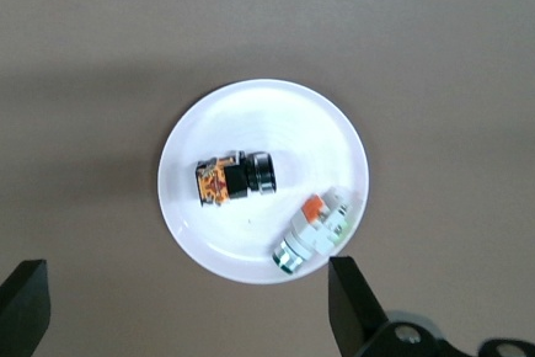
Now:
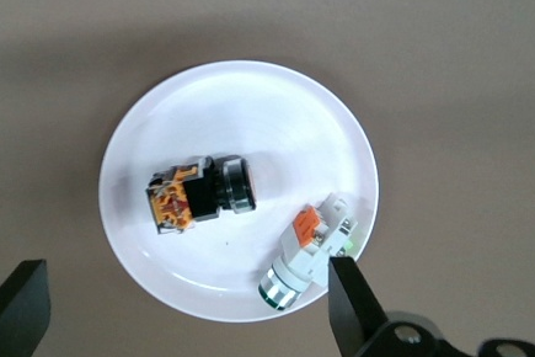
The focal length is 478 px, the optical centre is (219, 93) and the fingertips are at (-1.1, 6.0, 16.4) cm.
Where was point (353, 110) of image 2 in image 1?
[353, 124]
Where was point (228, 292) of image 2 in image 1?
[248, 260]
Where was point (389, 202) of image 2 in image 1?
[377, 196]
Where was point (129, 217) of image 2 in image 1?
[178, 195]
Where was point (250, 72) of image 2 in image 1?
[276, 89]
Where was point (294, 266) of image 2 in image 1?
[303, 237]
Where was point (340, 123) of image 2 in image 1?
[342, 133]
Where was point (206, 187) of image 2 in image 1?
[240, 172]
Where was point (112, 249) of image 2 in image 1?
[164, 219]
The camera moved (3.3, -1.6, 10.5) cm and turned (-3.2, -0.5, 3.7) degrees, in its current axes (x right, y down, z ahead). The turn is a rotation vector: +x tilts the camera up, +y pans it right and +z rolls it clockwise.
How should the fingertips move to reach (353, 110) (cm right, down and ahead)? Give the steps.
Same point in image 1: (353, 124)
Lens distortion: small
Without the rotation = (353, 124) rotated by (3.2, 0.5, -3.7) degrees = (358, 88)
Shift in y = 88 - 110 = -22 px
Pixels from centre = 88 - 93 = -5 px
Depth = (focal length * move down - pixels from centre * move ahead) / shift = (478 * (-1.6) - (-5) * 10.5) / (-22) = (-764.8 - (-52.5)) / (-22) = -712.3 / (-22) = 32.4 cm
Right of the camera = (x - centre x) * depth / focal length = (353 - 219) * 32.4 / 478 = 9.1 cm
Down from the camera = (y - centre y) * depth / focal length = (110 - 93) * 32.4 / 478 = 1.2 cm
Offset = (right, down, depth) - fingertips = (9.1, 1.2, 32.4) - (-1.1, 6.0, 16.4) = (10.2, -4.8, 16.0) cm
Between the fingers? no
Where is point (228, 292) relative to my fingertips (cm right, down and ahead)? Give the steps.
Same point in image 1: (248, 260)
Lens distortion: small
Without the rotation = (248, 260) rotated by (3.2, 0.5, -3.7) degrees = (261, 228)
Shift in y = 228 - 292 = -64 px
Pixels from centre = 228 - 93 = 135 px
Depth = (focal length * move down - pixels from centre * move ahead) / shift = (478 * (-1.6) - 135 * 10.5) / (-64) = (-764.8 - 1417.5) / (-64) = -2182.3 / (-64) = 34.1 cm
Right of the camera = (x - centre x) * depth / focal length = (228 - 219) * 34.1 / 478 = 0.6 cm
Down from the camera = (y - centre y) * depth / focal length = (292 - 93) * 34.1 / 478 = 14.2 cm
Offset = (right, down, depth) - fingertips = (0.6, 14.2, 34.1) - (-1.1, 6.0, 16.4) = (1.7, 8.2, 17.7) cm
Between the fingers? no
